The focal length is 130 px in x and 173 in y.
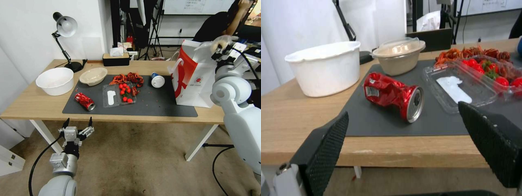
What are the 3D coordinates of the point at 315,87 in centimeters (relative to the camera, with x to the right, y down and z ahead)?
(-20.9, -2.4, 36.7)

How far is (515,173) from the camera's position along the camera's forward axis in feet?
0.215

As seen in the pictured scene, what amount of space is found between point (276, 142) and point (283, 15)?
2.634ft

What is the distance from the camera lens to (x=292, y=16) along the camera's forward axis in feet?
2.549

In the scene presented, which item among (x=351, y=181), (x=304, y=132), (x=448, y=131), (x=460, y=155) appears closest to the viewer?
(x=460, y=155)

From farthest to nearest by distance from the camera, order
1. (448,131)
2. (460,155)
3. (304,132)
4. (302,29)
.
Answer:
1. (302,29)
2. (304,132)
3. (448,131)
4. (460,155)

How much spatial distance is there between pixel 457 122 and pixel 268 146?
0.342 m

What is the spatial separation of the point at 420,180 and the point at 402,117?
3.034 ft

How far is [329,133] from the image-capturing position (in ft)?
0.282

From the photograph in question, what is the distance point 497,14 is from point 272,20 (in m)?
3.189

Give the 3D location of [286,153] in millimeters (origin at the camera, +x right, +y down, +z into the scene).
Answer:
(-178, 70, 226)

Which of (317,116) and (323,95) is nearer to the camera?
(317,116)

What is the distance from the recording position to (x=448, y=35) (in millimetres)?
645

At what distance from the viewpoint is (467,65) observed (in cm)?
35.1

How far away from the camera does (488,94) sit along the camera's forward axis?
27.0 cm

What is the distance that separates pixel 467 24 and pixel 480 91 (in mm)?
2745

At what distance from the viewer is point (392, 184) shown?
3.326 ft

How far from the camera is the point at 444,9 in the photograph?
1881 mm

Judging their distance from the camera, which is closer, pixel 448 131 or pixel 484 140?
pixel 484 140

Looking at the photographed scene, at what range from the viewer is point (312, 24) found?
781 mm

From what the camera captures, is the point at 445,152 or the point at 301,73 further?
the point at 301,73

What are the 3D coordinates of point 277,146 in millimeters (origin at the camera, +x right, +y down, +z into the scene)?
(-206, 65, 240)

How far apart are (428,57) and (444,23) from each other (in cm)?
168.0
